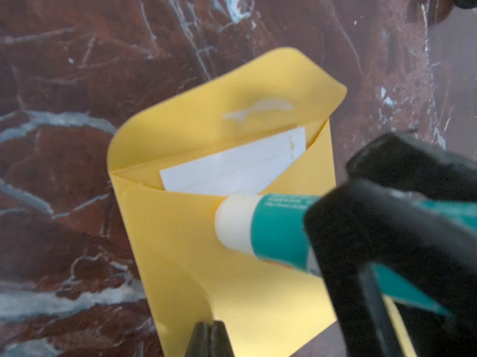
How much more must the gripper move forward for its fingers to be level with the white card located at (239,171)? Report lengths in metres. 0.032 m
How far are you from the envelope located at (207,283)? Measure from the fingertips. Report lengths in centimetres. 1.9 cm
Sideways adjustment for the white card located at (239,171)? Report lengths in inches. right: 0.5 in
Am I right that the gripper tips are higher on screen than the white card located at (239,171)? no
